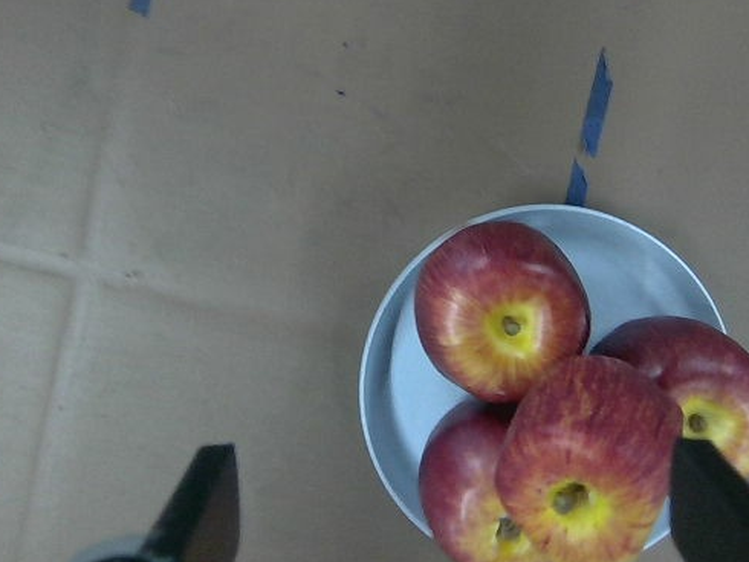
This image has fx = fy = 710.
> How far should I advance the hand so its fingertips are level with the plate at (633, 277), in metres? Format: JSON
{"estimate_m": 0.196}
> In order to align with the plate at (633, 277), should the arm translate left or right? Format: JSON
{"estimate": "right"}
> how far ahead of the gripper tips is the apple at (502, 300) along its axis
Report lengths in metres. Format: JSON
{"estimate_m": 0.129}
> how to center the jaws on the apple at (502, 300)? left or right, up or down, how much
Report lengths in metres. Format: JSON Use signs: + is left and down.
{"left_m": -0.029, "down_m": -0.005}
